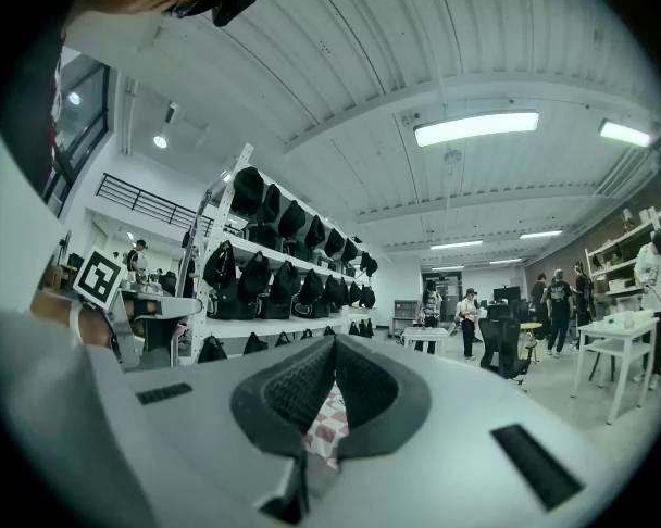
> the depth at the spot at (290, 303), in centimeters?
~123.9 centimeters.
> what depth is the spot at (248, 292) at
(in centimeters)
~70.7 centimeters.
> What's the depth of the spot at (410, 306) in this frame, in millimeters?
~4714 millimeters.
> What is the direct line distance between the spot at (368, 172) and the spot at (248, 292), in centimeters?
~210.3 centimeters.
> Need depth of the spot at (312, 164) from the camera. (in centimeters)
~194.5 centimeters.
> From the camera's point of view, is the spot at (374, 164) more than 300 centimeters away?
No.
